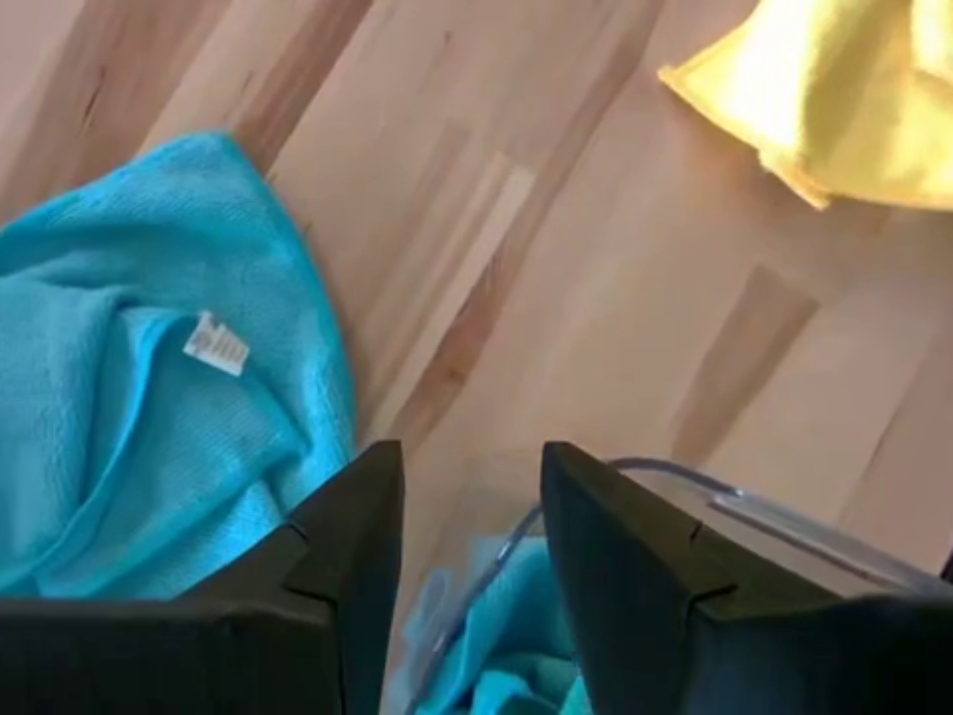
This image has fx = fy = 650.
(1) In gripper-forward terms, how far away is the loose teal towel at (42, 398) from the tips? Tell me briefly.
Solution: The loose teal towel at (42, 398) is 9.8 centimetres ahead.
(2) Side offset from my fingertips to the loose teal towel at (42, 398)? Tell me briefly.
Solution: 13.6 centimetres to the left, approximately.
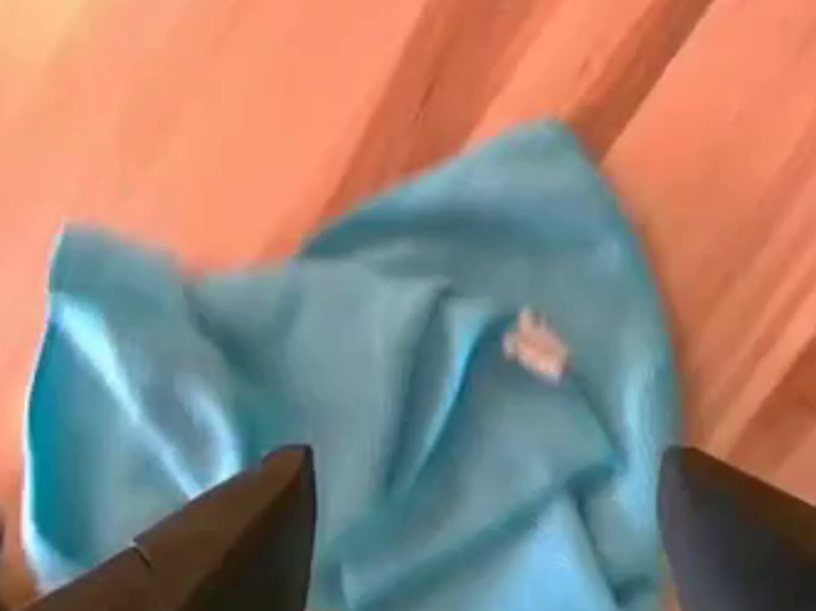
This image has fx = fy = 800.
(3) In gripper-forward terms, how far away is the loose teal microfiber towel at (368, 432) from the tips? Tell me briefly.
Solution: The loose teal microfiber towel is 14.5 centimetres ahead.
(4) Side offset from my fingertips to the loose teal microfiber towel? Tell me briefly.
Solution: 2.9 centimetres to the left, approximately.
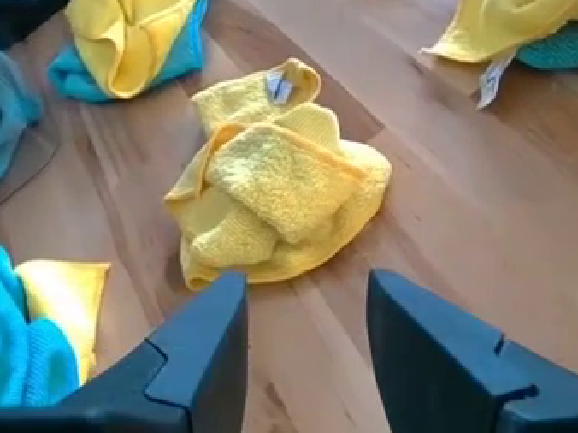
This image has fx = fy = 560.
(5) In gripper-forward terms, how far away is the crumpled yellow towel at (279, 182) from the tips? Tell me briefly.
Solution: The crumpled yellow towel is 17.7 centimetres ahead.
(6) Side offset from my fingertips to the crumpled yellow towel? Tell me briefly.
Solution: 0.2 centimetres to the left, approximately.
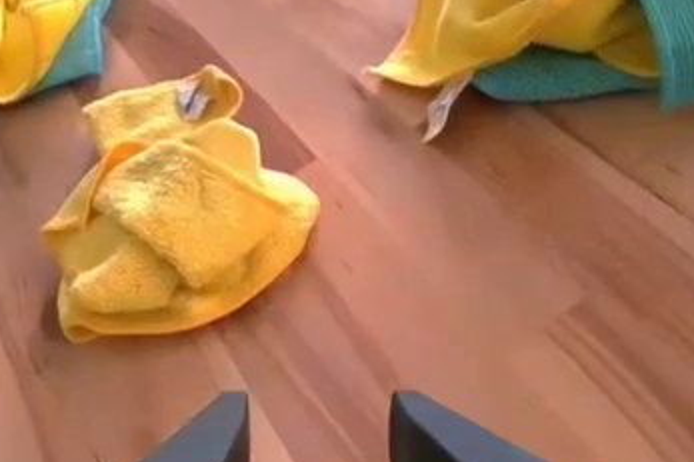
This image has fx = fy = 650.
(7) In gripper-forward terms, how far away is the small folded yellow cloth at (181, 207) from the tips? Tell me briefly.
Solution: The small folded yellow cloth is 17.9 centimetres ahead.
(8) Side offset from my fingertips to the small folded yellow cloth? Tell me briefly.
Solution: 4.8 centimetres to the left, approximately.
